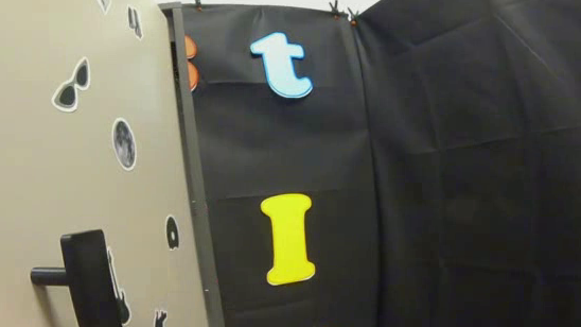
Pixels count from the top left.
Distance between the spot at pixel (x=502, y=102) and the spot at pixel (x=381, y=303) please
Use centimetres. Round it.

89 cm.

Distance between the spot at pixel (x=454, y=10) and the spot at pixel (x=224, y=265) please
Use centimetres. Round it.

109 cm.

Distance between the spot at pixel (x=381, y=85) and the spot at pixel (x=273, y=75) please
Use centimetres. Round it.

40 cm.

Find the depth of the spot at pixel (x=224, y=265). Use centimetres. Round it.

93 cm.

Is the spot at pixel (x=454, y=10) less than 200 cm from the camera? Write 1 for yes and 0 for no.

1

